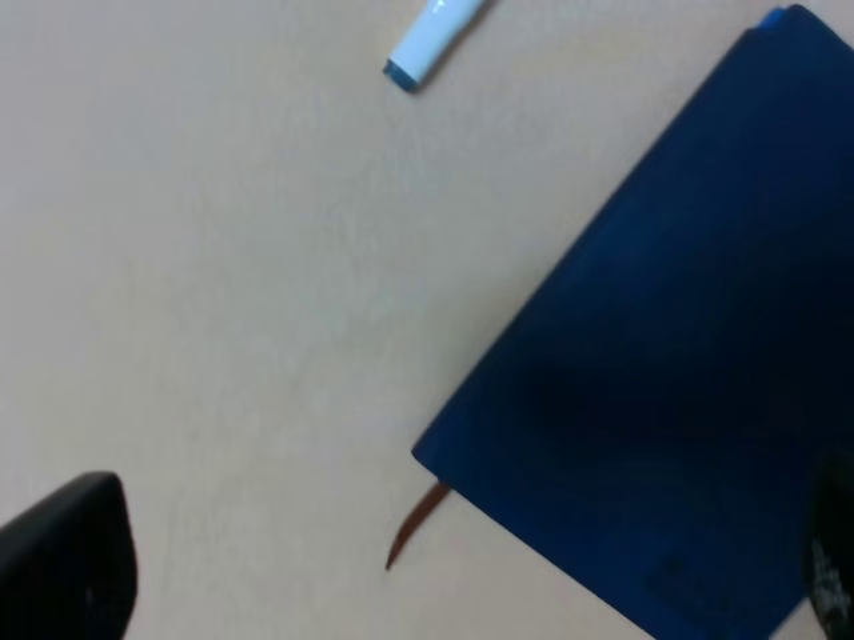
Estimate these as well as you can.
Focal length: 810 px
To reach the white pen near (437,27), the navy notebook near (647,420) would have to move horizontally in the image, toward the left.
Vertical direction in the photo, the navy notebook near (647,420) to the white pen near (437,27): up.
